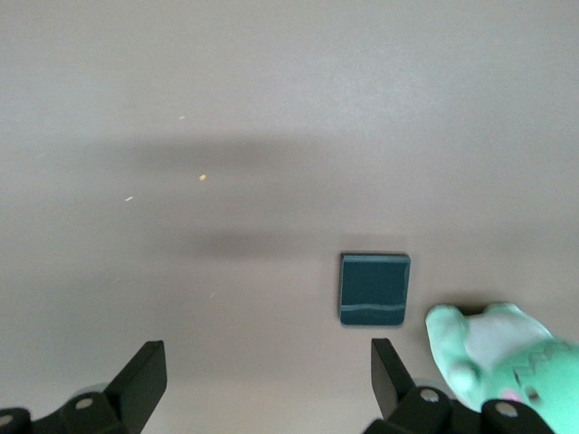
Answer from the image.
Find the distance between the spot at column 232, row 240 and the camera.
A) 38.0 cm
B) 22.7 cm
A
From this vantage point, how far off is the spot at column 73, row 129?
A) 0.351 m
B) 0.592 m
A
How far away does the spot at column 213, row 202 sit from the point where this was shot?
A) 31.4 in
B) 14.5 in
B
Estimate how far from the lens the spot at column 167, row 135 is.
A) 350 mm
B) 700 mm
A
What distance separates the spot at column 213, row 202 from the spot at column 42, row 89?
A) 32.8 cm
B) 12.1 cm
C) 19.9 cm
C
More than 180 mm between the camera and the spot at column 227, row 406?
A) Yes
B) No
A
